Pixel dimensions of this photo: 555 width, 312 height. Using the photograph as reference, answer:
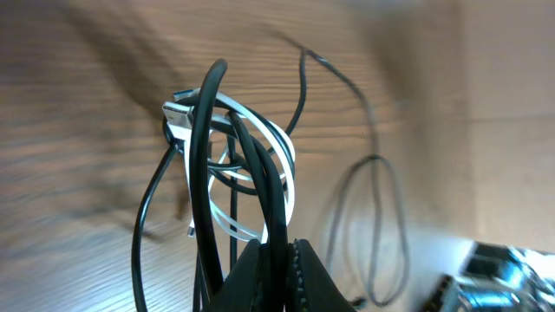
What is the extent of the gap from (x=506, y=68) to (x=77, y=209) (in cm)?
101.7

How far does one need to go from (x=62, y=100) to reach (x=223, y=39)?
0.137 m

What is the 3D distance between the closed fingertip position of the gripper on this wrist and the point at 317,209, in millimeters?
254

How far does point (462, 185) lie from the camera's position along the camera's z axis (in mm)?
818

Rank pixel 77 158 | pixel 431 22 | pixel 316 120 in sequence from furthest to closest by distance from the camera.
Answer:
pixel 431 22 > pixel 316 120 > pixel 77 158

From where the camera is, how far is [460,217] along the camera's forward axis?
0.802m

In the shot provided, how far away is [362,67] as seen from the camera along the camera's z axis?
0.426 m

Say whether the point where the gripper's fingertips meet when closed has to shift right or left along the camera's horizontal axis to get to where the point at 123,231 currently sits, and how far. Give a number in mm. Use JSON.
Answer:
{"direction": "left", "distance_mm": 106}

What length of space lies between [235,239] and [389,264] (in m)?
0.337

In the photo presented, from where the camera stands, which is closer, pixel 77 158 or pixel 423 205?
pixel 77 158

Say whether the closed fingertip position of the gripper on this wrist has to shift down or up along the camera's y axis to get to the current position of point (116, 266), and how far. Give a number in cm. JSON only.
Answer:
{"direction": "down", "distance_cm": 4.1}

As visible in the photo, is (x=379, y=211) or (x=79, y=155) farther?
(x=379, y=211)

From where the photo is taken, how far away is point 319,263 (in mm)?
76

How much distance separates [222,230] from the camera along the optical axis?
0.248 meters

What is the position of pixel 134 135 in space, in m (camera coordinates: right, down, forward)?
(-0.103, -0.015, 0.199)

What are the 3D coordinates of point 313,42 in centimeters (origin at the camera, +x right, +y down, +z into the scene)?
(4.2, -14.0, 34.4)

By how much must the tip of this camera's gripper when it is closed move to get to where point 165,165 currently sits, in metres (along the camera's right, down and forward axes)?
(-0.083, -0.027, 0.113)

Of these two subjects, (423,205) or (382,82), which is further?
(423,205)

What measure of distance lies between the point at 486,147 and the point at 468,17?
1.288ft

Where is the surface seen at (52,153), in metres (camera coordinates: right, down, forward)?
(-0.136, -0.002, 0.166)

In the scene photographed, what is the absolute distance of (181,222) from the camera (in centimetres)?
22.2

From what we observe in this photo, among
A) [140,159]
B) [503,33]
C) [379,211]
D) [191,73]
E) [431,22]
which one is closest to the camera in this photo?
[140,159]

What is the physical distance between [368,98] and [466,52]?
0.624 metres

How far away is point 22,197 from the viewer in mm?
157

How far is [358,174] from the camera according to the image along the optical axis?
41.0 cm

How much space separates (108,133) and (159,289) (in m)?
0.119

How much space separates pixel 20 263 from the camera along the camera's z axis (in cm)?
15.6
